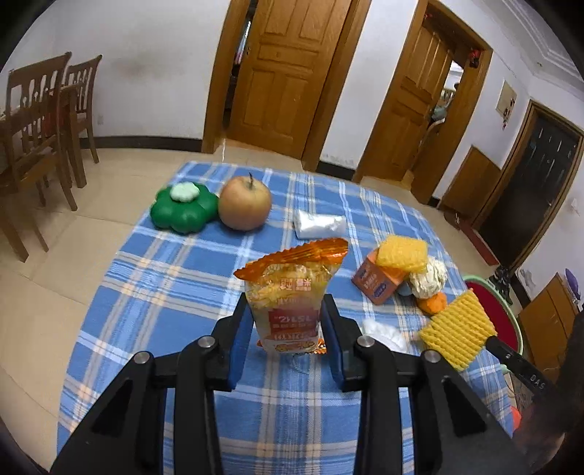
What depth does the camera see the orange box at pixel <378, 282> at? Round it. 23 cm.
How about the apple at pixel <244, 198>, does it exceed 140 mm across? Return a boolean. False
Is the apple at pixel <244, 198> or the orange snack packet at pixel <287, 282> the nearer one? the orange snack packet
